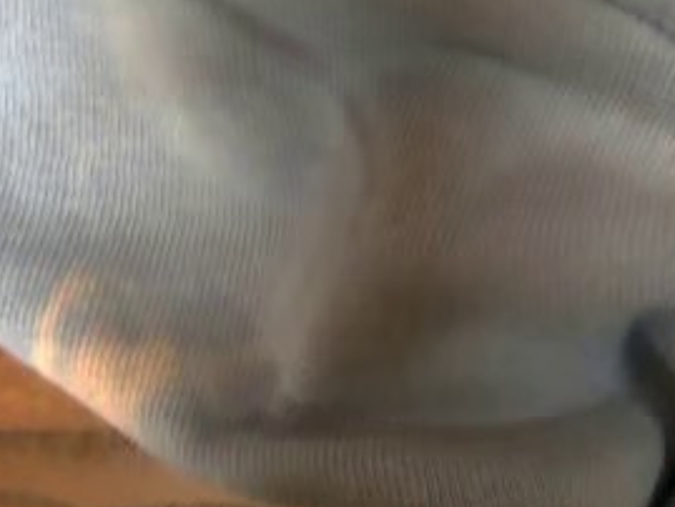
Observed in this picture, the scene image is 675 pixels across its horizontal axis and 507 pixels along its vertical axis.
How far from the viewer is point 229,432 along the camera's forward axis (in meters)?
0.106

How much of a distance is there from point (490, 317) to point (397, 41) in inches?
1.35

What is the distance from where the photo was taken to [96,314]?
107 mm

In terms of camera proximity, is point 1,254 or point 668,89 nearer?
point 668,89

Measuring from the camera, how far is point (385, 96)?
0.095 metres

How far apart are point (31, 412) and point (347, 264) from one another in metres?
0.047

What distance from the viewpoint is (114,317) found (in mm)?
107

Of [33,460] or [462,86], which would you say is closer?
[462,86]

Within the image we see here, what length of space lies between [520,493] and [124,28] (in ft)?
0.228

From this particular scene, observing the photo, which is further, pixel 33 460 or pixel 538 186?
pixel 33 460

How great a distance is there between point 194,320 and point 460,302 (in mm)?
33

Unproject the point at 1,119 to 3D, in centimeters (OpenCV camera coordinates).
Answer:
(-3.9, -1.6, 10.6)

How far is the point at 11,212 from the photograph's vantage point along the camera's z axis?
0.107 metres

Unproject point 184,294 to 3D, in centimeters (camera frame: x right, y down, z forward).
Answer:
(-1.8, 0.5, 10.5)

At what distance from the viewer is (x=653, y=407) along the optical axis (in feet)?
0.318

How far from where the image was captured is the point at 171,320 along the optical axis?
0.106 m

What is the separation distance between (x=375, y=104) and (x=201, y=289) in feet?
0.103

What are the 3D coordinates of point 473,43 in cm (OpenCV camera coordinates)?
(1.5, -2.4, 9.1)

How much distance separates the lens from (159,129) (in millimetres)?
102

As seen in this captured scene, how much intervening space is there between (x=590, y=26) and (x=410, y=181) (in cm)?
2.7

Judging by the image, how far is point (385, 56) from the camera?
3.71 inches
